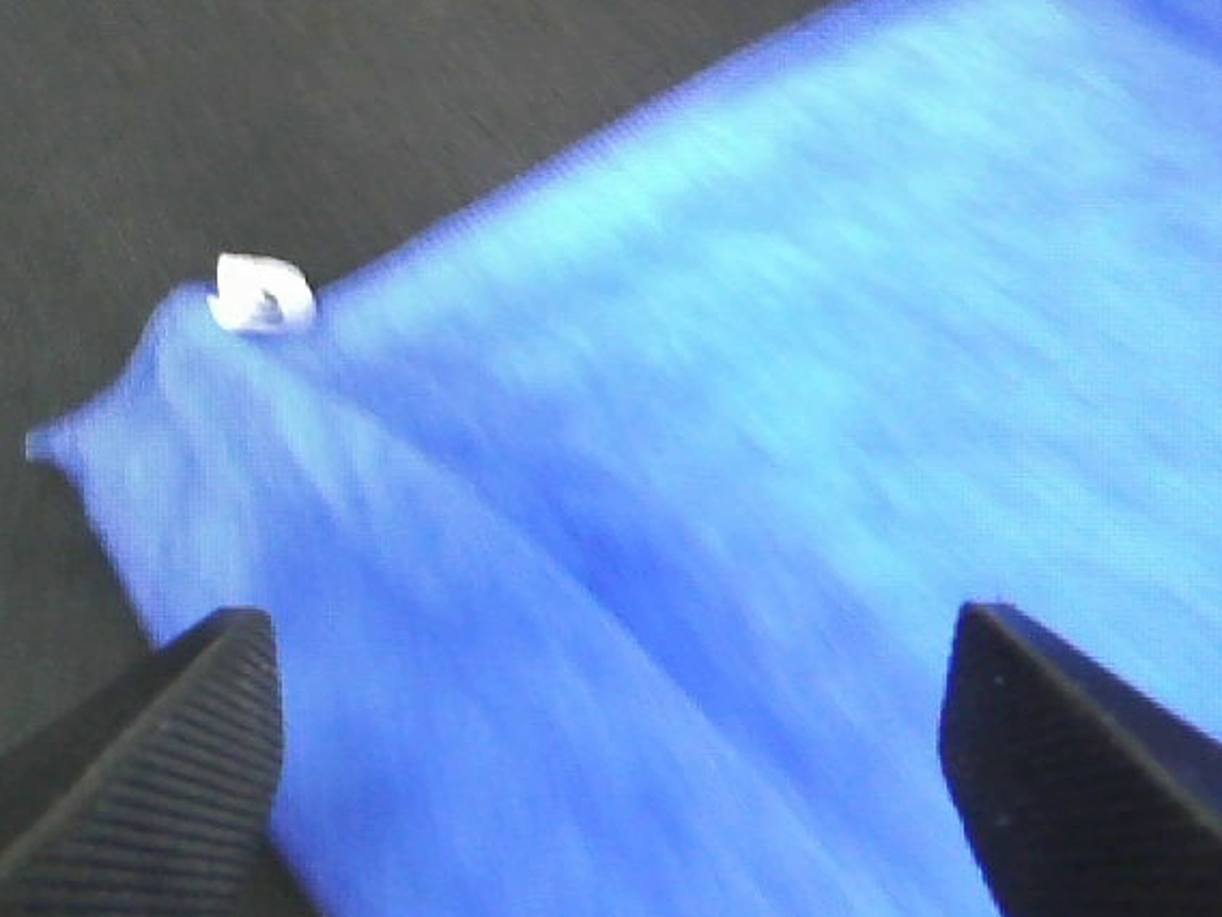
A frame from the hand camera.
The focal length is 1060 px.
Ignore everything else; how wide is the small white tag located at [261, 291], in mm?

That'd be about 22 millimeters.

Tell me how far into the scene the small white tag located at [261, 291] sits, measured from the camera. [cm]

Approximately 24.2 centimeters.

